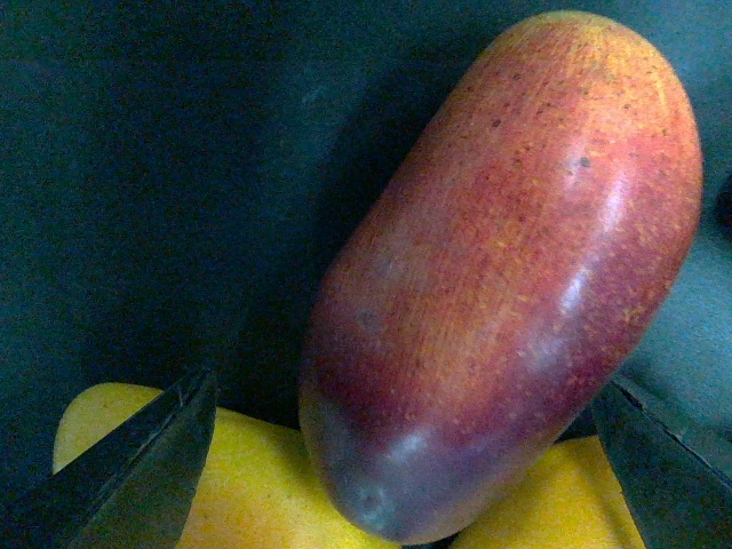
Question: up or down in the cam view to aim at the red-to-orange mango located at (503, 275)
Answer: up

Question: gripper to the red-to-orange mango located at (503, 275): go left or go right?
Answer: right

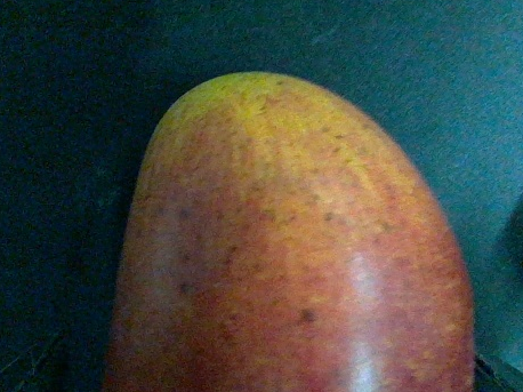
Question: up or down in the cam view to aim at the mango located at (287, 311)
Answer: up

